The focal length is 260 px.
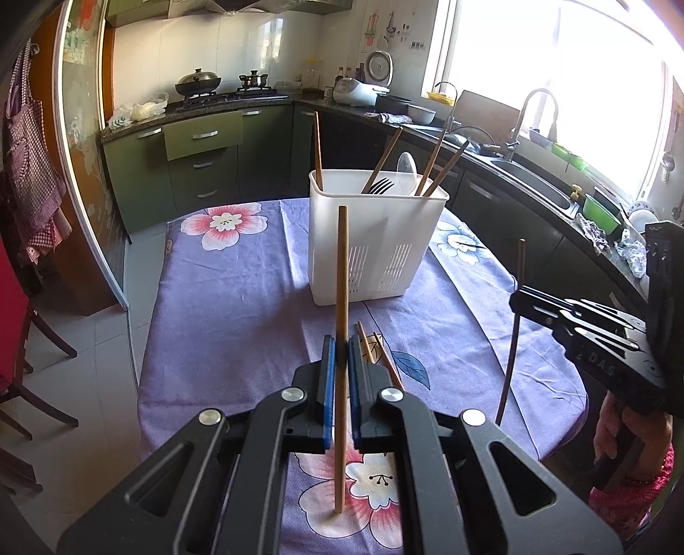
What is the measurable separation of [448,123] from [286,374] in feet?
4.604

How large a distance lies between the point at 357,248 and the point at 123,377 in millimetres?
1185

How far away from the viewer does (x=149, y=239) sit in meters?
1.446

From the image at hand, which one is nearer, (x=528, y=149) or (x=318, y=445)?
(x=318, y=445)

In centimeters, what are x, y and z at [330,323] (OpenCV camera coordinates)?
(-1.1, 5.3, 31.5)

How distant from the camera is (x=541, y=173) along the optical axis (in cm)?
90.8

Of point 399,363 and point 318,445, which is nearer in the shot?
point 318,445

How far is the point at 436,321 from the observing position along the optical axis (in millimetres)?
335

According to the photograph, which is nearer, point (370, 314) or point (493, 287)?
point (370, 314)

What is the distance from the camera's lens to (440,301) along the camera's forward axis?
36.4 centimetres

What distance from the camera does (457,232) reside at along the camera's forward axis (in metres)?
0.514

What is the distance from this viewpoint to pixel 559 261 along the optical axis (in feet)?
1.931

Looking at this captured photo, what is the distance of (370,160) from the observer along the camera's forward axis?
113.7 centimetres

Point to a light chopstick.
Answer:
(341,273)

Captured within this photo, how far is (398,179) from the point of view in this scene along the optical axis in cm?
28.6

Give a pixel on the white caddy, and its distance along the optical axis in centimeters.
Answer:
(376, 239), 27.0 centimeters

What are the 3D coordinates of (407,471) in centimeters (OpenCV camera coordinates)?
(1.6, 4.6, 4.9)

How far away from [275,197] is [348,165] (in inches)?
32.50

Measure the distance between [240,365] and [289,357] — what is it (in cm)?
5.4
